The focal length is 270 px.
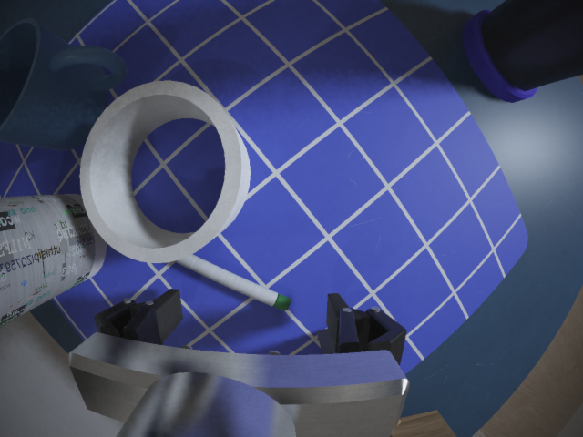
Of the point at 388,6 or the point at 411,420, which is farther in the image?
the point at 411,420

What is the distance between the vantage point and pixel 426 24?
6.45 inches

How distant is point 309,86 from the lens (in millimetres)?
164

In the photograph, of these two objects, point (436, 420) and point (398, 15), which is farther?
point (436, 420)

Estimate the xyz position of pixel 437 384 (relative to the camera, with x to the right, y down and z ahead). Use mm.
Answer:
(139, 158, 198)

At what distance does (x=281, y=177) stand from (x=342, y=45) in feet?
0.34

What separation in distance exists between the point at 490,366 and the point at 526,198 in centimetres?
17.6

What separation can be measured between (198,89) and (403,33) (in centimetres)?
16.2

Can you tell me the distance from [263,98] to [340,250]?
111mm

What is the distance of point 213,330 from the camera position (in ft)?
0.58

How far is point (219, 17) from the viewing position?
0.15 metres

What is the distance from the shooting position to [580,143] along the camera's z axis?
0.19 m

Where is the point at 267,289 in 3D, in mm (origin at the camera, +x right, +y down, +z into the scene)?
(-16, 45, 170)

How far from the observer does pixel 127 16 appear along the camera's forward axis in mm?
146

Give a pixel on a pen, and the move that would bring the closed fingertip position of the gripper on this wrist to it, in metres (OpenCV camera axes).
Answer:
[235,282], offset (-0.010, -0.016, 0.003)

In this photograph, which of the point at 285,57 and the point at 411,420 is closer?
the point at 285,57

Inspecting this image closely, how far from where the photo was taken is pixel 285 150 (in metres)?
0.17

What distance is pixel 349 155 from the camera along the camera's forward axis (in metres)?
0.17
